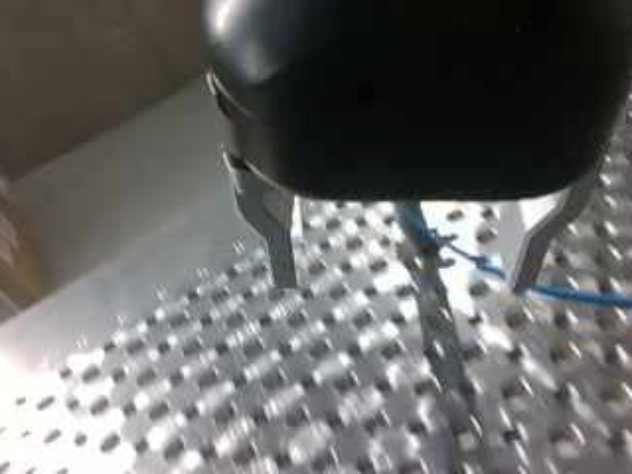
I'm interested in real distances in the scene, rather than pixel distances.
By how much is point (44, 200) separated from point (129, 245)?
1.937 feet

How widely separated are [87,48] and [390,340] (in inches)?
88.79

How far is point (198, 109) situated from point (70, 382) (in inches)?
81.64

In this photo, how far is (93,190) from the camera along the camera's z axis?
6.597ft

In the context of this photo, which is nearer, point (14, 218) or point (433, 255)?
point (433, 255)

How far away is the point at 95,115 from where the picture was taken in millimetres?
2306

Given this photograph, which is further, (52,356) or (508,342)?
(52,356)

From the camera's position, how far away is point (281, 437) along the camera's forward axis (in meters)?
0.198

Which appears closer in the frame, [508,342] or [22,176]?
[508,342]

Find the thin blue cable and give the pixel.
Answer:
[623,301]

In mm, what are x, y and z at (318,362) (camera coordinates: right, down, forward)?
(1, 46, 217)

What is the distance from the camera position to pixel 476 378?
0.618 ft

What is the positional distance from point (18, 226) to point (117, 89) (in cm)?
72.5

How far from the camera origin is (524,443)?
0.167 meters

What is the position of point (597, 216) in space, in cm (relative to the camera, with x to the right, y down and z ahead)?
(10.7, -0.8, 22.3)

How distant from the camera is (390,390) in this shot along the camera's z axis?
19.7 centimetres

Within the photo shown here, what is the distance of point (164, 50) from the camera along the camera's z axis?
7.564 feet

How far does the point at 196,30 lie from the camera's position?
2316 millimetres
